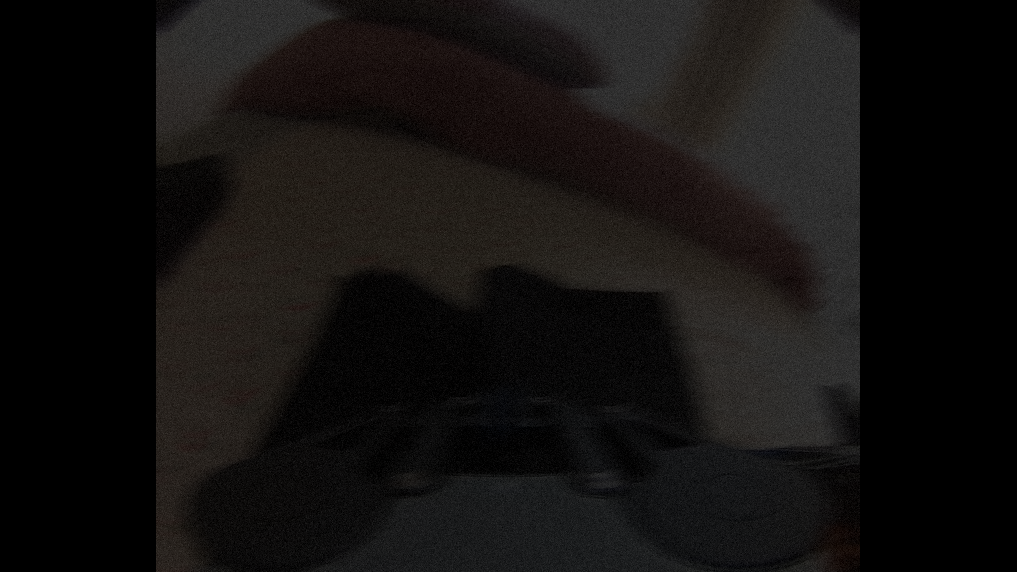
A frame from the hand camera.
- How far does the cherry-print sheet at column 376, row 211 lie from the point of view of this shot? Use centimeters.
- 30.5cm
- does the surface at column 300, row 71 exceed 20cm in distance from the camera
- Yes
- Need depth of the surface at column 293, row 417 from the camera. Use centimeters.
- 12.5cm
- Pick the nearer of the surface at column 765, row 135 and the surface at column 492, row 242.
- The surface at column 492, row 242
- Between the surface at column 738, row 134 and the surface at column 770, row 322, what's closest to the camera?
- The surface at column 770, row 322
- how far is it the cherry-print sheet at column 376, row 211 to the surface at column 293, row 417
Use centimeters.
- 23.5cm
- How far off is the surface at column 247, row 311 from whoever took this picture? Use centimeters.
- 17.1cm
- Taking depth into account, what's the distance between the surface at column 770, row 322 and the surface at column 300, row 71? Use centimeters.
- 100.5cm
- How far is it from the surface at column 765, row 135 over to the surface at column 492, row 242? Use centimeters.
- 231.7cm
